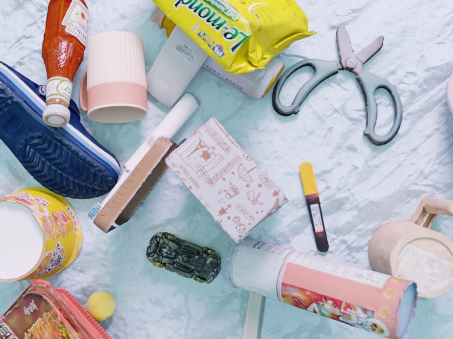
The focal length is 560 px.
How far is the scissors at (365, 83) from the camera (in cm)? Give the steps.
Edges: (275, 82), (401, 122)
Physical size parallel to the image plane ≈ 17.7 cm
Apparent size = √((401 - 275)² + (122 - 82)²) = 132 px
Depth = focal length × physical size / apparent size = 560 × 17.7 / 132 = 75.1 cm
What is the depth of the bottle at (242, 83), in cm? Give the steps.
Edges: (151, 18), (282, 70)
Physical size parallel to the image plane ≈ 19.2 cm
Apparent size = √((282 - 151)² + (70 - 18)²) = 141 px
Depth = focal length × physical size / apparent size = 560 × 19.2 / 141 = 76.3 cm
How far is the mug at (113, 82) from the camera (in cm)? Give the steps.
Edges: (113, 31), (113, 123)
Physical size parallel to the image plane ≈ 12.8 cm
Apparent size = 123 - 31 = 92 px
Depth = focal length × physical size / apparent size = 560 × 12.8 / 92 = 77.9 cm
